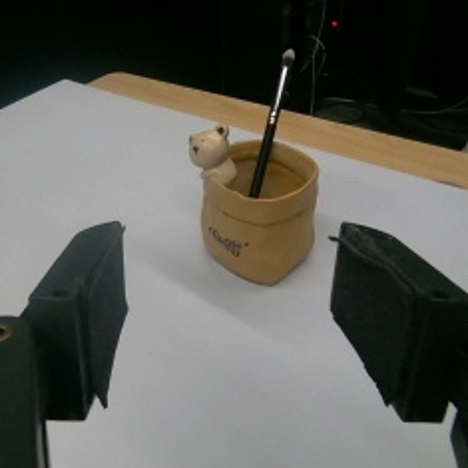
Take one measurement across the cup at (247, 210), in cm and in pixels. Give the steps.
Real size ≈ 7.6 cm
Edge pixels: (202, 207), (313, 216)
Size in pixels = √((313 − 202)² + (216 − 207)²) = 111 px
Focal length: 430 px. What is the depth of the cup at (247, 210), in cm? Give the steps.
Depth = focal length × real size / size in pixels = 430 × 7.6 / 111 = 29.4 cm
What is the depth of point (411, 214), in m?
0.35
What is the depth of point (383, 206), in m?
0.37
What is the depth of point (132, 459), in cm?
23.4
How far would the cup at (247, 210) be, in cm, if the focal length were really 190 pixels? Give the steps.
Depth = focal length × real size / size in pixels = 190 × 7.6 / 111 = 13.0 cm
